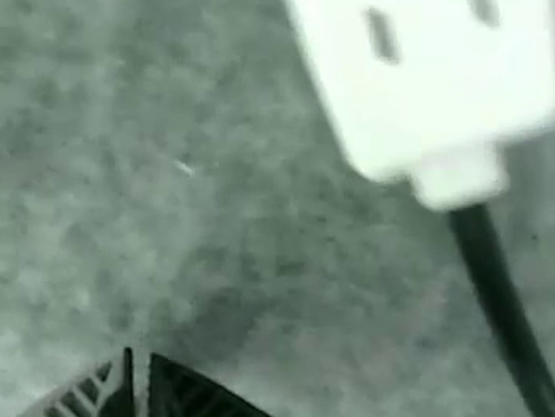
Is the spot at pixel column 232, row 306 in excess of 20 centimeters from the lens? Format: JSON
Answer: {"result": false}
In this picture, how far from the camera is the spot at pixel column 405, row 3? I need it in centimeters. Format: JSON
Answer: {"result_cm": 8.9}
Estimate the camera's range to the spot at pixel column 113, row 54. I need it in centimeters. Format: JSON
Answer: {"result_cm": 11.0}
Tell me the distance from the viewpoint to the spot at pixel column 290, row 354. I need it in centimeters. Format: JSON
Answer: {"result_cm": 12.2}
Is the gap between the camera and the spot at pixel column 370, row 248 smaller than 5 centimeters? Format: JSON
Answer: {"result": false}
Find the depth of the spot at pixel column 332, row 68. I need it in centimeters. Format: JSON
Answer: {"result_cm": 9.2}
